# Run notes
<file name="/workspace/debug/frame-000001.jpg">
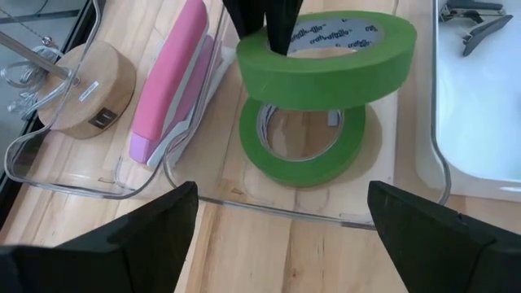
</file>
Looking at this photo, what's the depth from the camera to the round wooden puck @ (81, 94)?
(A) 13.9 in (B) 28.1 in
A
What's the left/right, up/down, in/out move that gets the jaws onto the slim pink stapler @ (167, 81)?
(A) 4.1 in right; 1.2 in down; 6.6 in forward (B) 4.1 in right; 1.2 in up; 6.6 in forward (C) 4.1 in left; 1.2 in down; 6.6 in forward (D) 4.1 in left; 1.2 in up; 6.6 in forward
D
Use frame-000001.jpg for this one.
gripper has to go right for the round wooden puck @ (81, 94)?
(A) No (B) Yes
A
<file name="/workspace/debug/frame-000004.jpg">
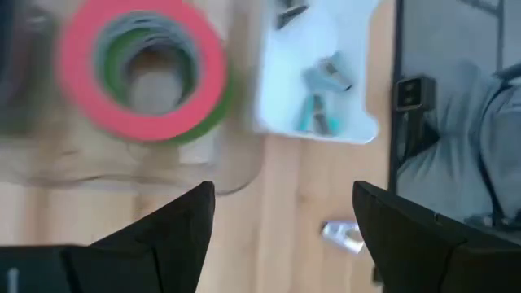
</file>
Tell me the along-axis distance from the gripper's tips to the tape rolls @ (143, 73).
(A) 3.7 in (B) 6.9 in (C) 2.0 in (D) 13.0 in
B
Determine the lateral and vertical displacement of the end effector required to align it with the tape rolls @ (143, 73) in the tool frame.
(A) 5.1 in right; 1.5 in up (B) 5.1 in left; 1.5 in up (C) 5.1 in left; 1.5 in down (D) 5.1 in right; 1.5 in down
B
